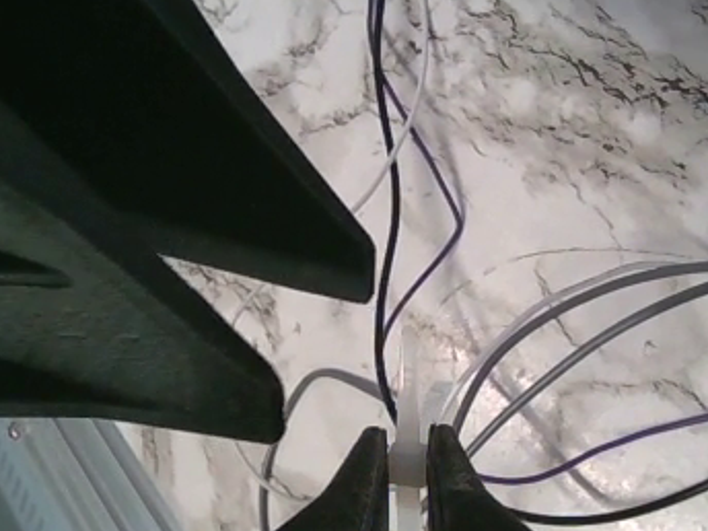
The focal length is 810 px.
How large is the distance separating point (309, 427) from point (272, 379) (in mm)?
197

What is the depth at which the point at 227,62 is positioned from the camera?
0.469 feet

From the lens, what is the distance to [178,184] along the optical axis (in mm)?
150

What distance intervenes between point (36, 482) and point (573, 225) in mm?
368

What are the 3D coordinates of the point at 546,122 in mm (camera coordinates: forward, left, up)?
(237, -56, 42)

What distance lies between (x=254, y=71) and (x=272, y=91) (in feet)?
0.05

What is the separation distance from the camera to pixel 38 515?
0.47 meters

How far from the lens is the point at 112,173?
0.15 m

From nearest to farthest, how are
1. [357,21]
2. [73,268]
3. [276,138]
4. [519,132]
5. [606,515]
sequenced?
[73,268] < [276,138] < [606,515] < [519,132] < [357,21]

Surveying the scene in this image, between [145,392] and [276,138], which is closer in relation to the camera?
[145,392]

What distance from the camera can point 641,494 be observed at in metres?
0.21

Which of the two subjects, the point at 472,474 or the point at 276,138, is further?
the point at 276,138

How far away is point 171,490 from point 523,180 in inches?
8.93

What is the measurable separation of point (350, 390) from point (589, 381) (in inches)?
3.78

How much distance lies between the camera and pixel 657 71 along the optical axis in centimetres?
21.4

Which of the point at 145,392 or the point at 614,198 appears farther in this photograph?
the point at 614,198

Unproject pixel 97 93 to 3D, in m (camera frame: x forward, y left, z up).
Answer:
(0.147, 0.044, 0.029)

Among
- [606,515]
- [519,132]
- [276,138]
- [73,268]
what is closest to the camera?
[73,268]

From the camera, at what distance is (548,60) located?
23.7cm

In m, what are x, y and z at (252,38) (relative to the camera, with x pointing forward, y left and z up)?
(0.332, 0.039, 0.088)

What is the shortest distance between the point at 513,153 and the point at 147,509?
25.3 cm

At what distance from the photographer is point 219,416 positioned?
118 millimetres

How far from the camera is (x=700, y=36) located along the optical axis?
0.21 meters
